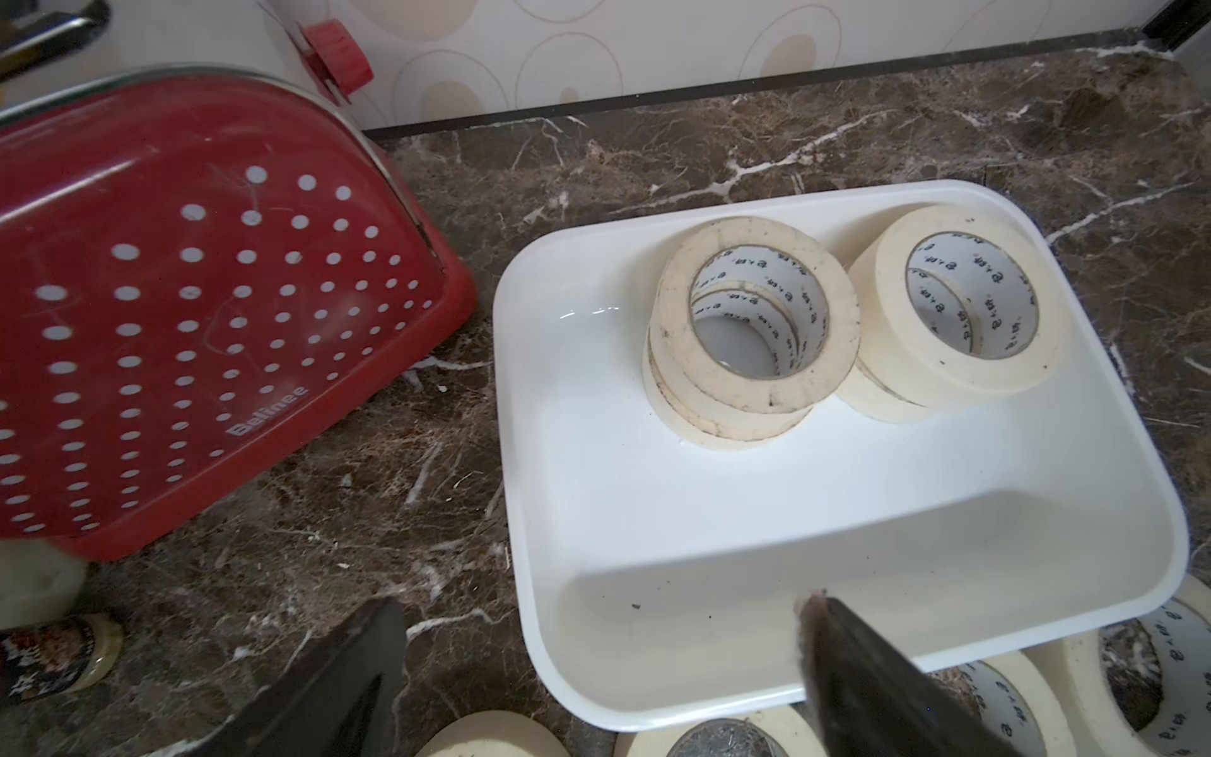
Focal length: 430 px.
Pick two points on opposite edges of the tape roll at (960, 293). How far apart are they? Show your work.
Actual size ≈ 12.1 cm
Edges: (946, 205), (973, 404)
Size in pixels = √((973 − 946)² + (404 − 205)²) = 201 px
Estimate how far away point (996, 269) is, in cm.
27.0
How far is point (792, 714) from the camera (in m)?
0.222
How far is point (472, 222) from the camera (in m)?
0.345
